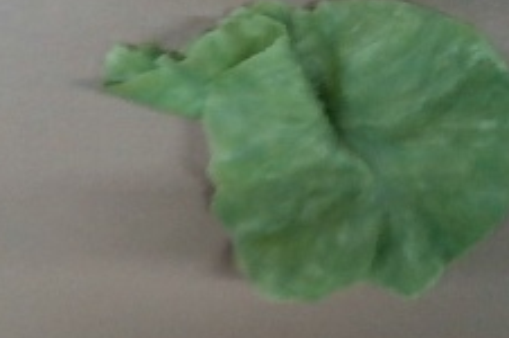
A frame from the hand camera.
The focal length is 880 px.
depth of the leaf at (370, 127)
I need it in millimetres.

Approx. 294mm

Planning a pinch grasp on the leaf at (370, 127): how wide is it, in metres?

Approx. 0.104m

